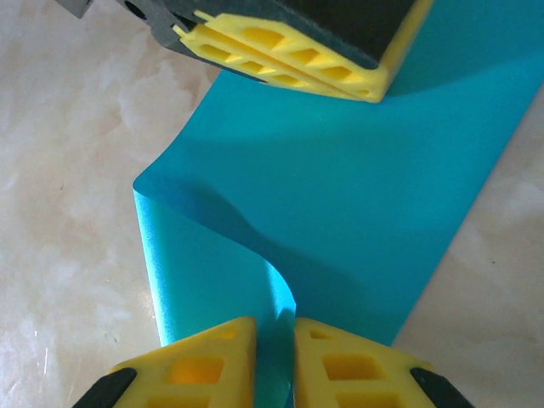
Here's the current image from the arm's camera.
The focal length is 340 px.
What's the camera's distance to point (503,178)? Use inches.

Somewhere near 3.7 in.

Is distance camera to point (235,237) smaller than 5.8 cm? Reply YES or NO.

NO

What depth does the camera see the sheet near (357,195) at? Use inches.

The depth is 4.0 in.

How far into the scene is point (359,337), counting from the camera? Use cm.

7.6 cm, roughly.

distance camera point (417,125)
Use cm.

That's 10.0 cm.

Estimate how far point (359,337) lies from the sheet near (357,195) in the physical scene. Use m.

My estimate is 0.042 m.

